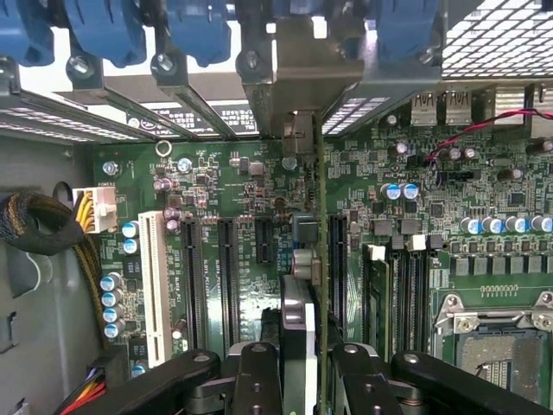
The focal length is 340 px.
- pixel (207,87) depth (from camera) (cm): 9
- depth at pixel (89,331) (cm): 19
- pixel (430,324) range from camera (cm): 20
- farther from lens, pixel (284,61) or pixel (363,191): pixel (363,191)
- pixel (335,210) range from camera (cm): 19
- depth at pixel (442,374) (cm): 9
